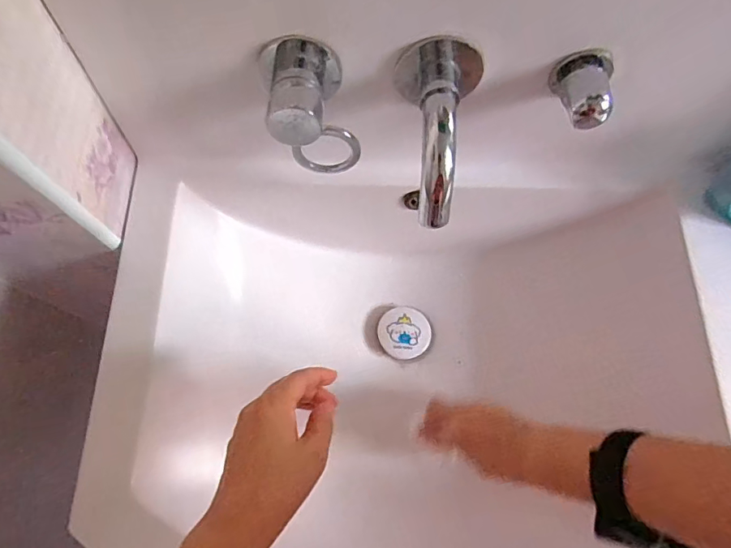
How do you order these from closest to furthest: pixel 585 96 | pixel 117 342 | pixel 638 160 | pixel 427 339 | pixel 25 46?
pixel 25 46 → pixel 585 96 → pixel 117 342 → pixel 638 160 → pixel 427 339

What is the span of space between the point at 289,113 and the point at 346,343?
0.30m

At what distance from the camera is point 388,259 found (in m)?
0.59

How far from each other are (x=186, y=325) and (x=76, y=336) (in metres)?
0.26

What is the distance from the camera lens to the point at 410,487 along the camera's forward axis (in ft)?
1.75

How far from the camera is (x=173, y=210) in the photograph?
47.4cm

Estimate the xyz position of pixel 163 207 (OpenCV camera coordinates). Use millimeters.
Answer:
(-210, -68, 473)

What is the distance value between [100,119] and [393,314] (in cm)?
37.6

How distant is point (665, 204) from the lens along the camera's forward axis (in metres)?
0.49

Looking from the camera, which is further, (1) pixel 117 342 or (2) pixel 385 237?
(2) pixel 385 237

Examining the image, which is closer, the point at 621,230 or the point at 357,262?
the point at 621,230

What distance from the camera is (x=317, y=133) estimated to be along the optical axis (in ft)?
1.23

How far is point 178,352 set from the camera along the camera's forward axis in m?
0.46

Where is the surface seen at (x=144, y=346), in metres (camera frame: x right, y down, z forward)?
(-0.207, 0.068, 0.425)

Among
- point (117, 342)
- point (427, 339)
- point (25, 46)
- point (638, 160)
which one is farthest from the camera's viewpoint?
point (427, 339)

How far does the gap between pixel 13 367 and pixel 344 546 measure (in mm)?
445

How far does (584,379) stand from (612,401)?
0.03 m

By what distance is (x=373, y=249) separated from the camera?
592 mm

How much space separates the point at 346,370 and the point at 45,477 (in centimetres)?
42.4

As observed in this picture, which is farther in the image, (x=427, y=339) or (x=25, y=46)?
(x=427, y=339)

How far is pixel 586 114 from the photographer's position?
383mm

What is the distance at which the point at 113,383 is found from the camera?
0.41 m

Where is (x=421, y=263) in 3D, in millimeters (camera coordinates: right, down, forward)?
(67, -13, 594)
